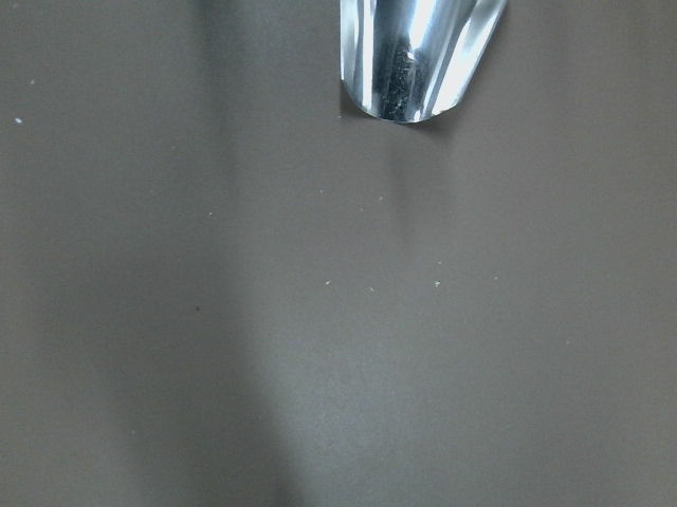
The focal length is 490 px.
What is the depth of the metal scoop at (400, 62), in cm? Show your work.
Real size ≈ 8.0 cm
Edge pixels: (340, 62), (479, 62)
Size in the image = 479 − 340 = 139 px
Distance from the camera = focal length × real size ÷ size in the image = 490 × 8.0 ÷ 139 = 28.2 cm
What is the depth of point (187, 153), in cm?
28.7
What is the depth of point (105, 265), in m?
0.290
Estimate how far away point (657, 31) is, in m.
0.296
